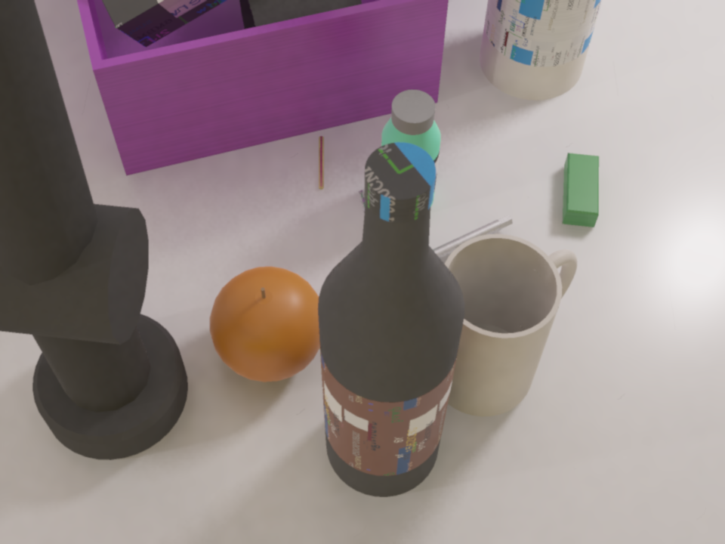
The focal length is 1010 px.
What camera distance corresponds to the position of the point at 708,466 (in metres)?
0.672

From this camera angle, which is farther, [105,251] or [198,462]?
[198,462]

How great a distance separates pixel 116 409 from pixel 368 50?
12.64 inches

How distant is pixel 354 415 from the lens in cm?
55.7

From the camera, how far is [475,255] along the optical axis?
64.1cm

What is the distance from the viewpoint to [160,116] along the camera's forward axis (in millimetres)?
749

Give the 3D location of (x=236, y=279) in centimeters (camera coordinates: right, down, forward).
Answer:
(-8.4, 0.5, 67.1)

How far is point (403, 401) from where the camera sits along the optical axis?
0.531 meters

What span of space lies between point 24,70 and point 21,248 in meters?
0.107

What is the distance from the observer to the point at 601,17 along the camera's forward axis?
888 millimetres

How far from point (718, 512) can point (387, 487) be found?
0.216 metres

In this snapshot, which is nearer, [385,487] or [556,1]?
[385,487]

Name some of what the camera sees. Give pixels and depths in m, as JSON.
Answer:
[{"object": "block", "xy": [581, 190], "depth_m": 0.767}, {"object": "mug", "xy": [504, 303], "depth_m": 0.692}]

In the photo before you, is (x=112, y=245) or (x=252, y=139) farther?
(x=252, y=139)

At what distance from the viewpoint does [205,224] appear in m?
0.770

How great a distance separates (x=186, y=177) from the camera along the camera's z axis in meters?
0.793

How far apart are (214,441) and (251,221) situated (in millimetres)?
180

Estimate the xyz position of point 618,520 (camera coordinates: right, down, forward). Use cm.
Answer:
(16.6, 16.1, 65.2)
